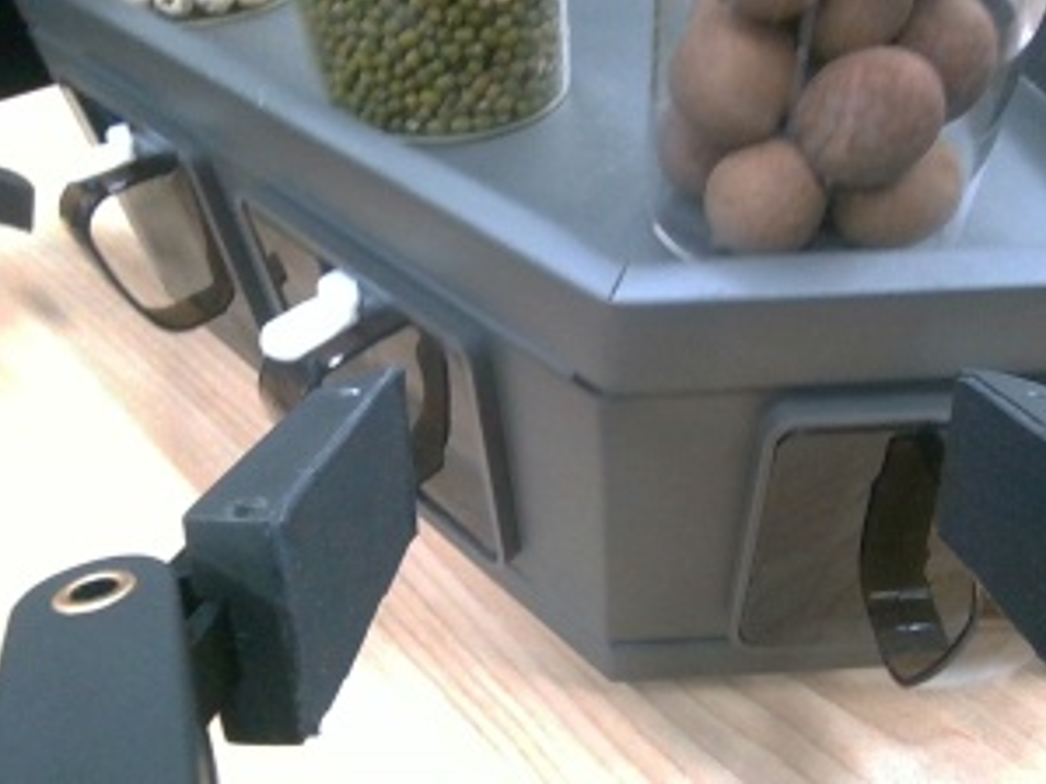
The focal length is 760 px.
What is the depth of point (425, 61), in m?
0.168
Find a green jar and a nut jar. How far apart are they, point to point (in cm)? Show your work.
Green jar: at (432, 15), depth: about 16.2 cm
Nut jar: at (841, 47), depth: about 11.2 cm
Difference across the image: about 7.8 cm
Depth difference = 16.2 - 11.2 = 5.0 cm
Straight-line distance = sqrt(difference across the image^2 + depth difference^2) = sqrt(7.8^2 + 5.0^2) = 9.3 cm
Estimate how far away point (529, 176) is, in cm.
17.2
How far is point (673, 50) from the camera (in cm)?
12.8
